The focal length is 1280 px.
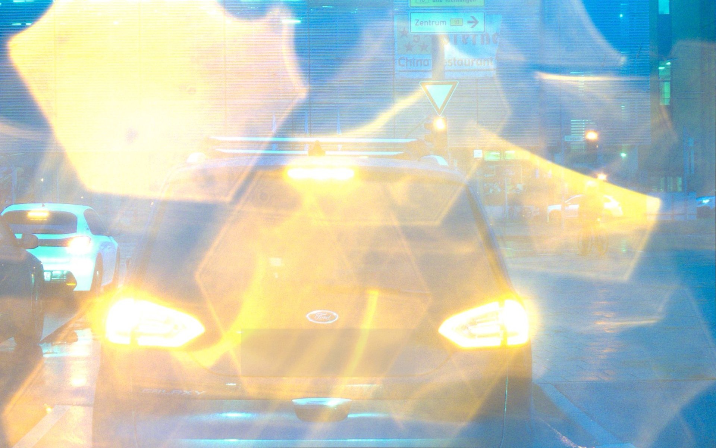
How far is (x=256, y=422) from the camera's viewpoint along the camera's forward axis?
4.64 m

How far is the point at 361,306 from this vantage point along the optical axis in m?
4.69

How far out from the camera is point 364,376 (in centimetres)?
471

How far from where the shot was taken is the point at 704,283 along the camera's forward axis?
63.8 feet

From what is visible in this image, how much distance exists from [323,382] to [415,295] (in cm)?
46

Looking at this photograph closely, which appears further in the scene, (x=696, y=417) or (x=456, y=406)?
(x=696, y=417)

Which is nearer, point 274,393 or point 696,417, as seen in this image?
point 274,393

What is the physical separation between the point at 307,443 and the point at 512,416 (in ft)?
2.55

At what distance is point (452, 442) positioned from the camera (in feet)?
15.4

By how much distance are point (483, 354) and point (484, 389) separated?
14 centimetres

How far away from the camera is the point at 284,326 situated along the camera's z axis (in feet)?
15.4

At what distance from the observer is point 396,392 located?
15.6 feet

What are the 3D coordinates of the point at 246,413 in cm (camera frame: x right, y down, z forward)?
(-40, 70, 463)

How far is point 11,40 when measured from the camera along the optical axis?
25939mm

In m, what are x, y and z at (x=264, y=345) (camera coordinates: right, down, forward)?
(-0.33, 0.46, 4.69)

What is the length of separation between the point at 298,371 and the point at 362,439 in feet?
1.12

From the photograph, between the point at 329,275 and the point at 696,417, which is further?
the point at 696,417

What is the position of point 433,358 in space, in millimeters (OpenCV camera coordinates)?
(285, 509, 4701)

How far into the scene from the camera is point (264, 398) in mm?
4673

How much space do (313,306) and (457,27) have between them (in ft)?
75.2

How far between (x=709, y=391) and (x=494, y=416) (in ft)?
18.8
